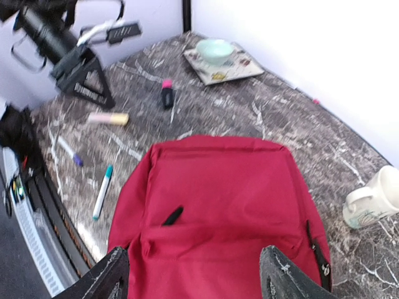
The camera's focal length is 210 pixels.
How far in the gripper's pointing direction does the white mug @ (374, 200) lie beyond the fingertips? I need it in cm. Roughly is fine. 15 cm
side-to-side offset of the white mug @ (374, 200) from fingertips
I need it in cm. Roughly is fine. 32 cm right
